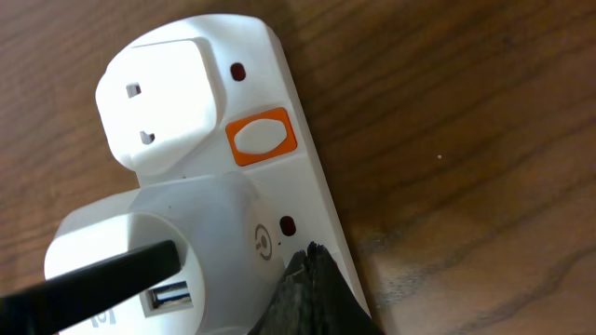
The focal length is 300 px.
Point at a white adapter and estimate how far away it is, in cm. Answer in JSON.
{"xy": [203, 120], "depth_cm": 10.2}
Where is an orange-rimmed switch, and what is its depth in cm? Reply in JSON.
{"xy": [262, 139], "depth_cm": 10.3}
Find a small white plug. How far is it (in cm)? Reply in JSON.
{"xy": [154, 93], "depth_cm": 10.7}
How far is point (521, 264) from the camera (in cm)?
10.4
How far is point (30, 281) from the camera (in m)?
0.165
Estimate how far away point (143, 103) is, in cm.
10.8
